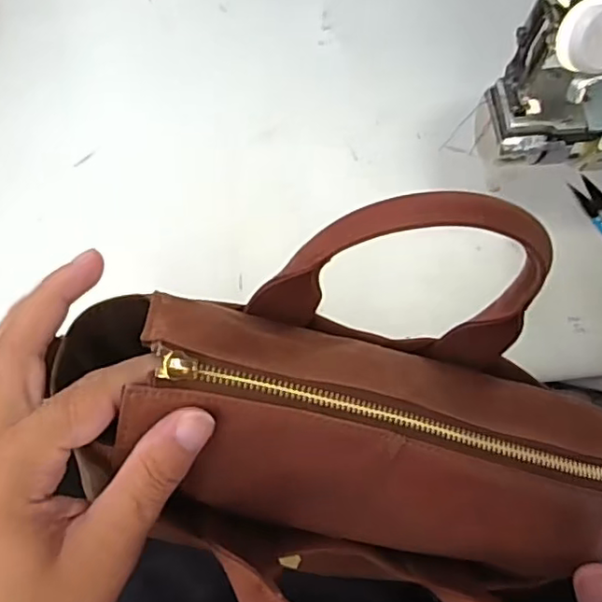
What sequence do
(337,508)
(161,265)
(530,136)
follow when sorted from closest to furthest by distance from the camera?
(337,508)
(530,136)
(161,265)

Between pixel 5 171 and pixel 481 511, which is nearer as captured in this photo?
pixel 481 511

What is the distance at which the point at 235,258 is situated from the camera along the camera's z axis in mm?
452

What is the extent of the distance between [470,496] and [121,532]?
0.153m

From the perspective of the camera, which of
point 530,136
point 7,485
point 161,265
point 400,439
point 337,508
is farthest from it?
point 161,265

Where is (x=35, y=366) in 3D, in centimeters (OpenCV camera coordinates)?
(-10.6, 2.6, 23.9)

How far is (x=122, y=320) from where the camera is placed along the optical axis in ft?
0.860

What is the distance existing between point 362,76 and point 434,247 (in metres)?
0.160

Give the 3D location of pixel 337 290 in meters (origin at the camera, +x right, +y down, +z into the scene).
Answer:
(0.028, -0.007, 0.484)

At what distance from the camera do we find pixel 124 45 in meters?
0.516

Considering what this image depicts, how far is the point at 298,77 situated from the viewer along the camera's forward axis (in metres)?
0.520

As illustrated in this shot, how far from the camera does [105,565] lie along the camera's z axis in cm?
21.3

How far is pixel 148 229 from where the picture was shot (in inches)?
17.98

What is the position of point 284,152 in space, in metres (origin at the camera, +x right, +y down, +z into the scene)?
(-0.014, -0.117, 0.494)

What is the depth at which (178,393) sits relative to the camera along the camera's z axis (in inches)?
9.17

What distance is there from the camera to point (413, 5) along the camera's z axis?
1.770 feet

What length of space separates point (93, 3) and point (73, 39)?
0.143 ft

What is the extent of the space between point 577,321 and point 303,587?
342 millimetres

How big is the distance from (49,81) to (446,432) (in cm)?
42.7

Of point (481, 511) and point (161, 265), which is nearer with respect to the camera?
point (481, 511)

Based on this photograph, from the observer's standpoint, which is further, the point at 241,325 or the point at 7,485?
the point at 241,325

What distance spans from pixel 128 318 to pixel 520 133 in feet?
0.776

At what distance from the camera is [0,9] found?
0.530 metres
